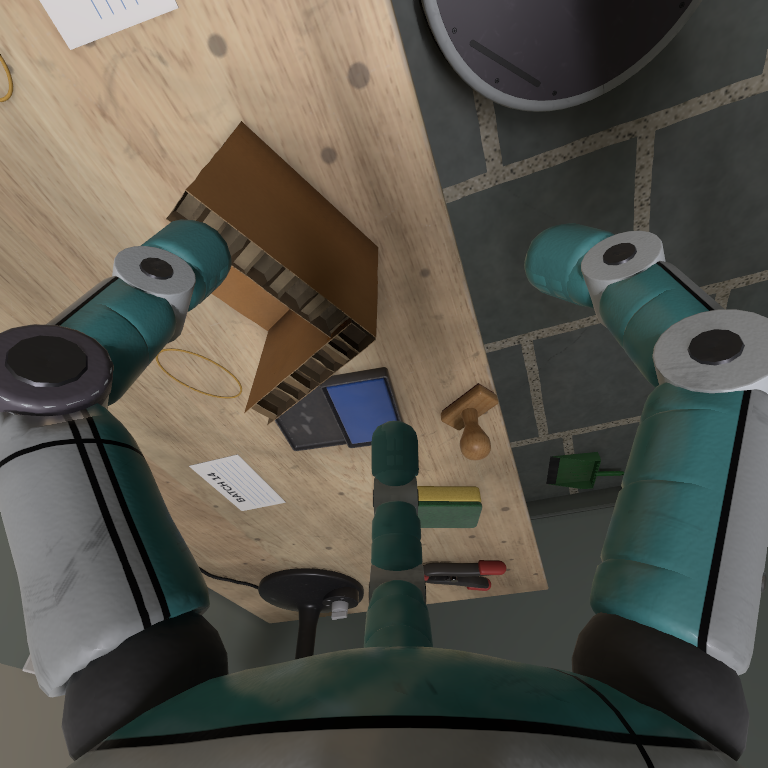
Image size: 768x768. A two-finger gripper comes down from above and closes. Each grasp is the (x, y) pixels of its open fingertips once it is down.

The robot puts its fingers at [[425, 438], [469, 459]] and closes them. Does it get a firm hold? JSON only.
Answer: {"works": false, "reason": "misses"}

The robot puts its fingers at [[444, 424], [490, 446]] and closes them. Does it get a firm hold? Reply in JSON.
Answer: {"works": true}

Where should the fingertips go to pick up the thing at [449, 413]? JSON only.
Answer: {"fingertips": [[454, 449], [496, 413]]}

